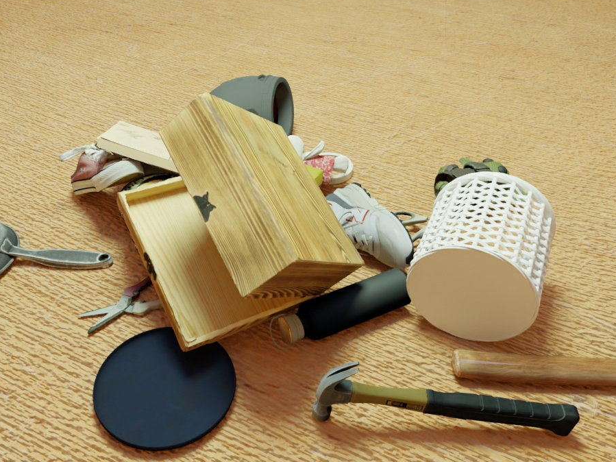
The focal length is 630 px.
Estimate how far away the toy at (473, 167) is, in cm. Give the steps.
Edges: (433, 188), (505, 167)
True size across the line of sight ≈ 14.3 cm
Size in pixels = √((505 - 433)² + (188 - 167)²) = 75 px
Distance from the camera = focal length × true size / size in pixels = 630 × 14.3 / 75 = 120.1 cm
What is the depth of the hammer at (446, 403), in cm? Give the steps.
Edges: (316, 390), (575, 407)
True size across the line of sight ≈ 33.6 cm
Size in pixels = √((575 - 316)² + (407 - 390)²) = 260 px
Distance from the camera = focal length × true size / size in pixels = 630 × 33.6 / 260 = 81.4 cm
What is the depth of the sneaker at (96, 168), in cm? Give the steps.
Edges: (71, 185), (140, 163)
True size across the line of sight ≈ 13.4 cm
Size in pixels = √((140 - 71)² + (185 - 163)²) = 72 px
Distance from the camera = focal length × true size / size in pixels = 630 × 13.4 / 72 = 117.2 cm
